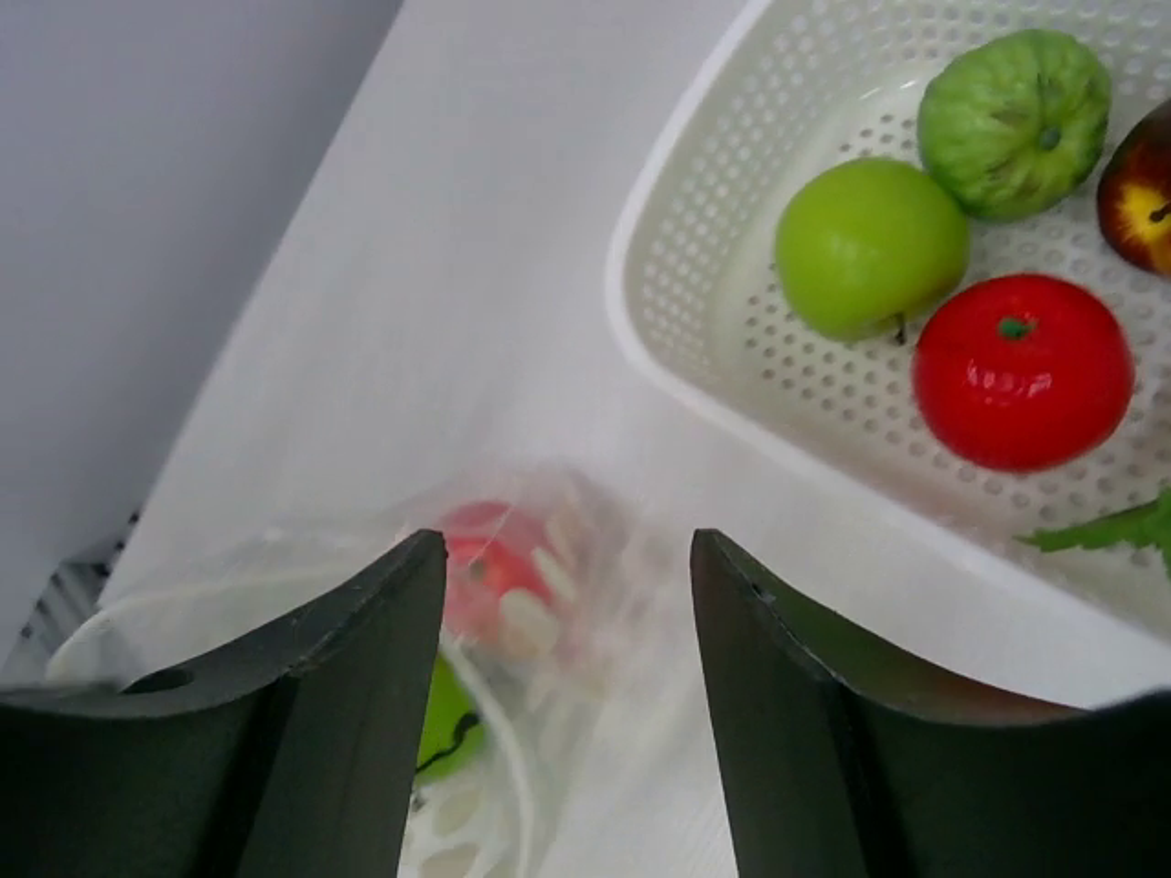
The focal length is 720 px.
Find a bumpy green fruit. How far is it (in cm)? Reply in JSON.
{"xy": [1012, 121], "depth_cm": 28.6}
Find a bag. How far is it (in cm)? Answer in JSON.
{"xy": [531, 604], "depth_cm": 38.9}
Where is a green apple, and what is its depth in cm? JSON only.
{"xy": [871, 244], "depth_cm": 30.1}
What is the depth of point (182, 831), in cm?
5.5
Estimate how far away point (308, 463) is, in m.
0.536
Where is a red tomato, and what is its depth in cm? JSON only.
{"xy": [1020, 370], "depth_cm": 26.3}
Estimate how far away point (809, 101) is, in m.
0.372
